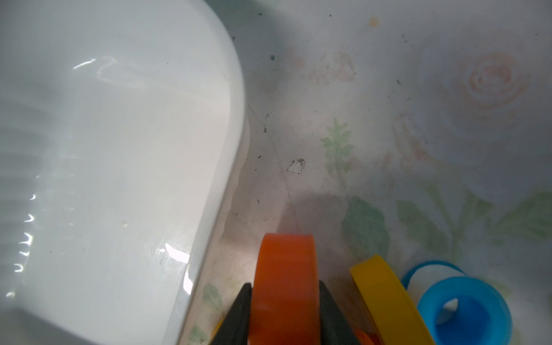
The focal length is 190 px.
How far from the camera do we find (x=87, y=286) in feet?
0.471

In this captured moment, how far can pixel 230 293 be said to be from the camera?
141 millimetres

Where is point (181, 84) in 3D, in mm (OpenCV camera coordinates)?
(-67, -61, 133)

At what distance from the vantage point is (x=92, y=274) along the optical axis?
0.143m

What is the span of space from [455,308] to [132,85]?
10.59 inches

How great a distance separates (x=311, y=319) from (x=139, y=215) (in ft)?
0.439

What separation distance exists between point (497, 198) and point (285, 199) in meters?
0.147

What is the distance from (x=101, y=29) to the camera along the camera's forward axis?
11.4 centimetres

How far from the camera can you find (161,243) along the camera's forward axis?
140 millimetres

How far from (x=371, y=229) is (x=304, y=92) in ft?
0.336

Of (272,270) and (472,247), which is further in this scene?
(472,247)

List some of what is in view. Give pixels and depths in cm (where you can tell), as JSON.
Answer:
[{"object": "orange roll", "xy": [283, 269], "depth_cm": 8.2}, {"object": "yellow roll", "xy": [385, 298]}, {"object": "blue roll", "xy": [465, 310], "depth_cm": 12.9}, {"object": "box", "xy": [233, 120]}]

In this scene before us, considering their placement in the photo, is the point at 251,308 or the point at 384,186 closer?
the point at 251,308

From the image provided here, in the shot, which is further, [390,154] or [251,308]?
[390,154]

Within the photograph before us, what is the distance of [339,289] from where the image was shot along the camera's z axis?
0.139 m

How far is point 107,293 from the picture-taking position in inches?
5.65

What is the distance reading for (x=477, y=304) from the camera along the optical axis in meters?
0.119

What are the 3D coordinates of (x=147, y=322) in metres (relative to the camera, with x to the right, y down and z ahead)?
(-0.097, 0.099, 0.143)
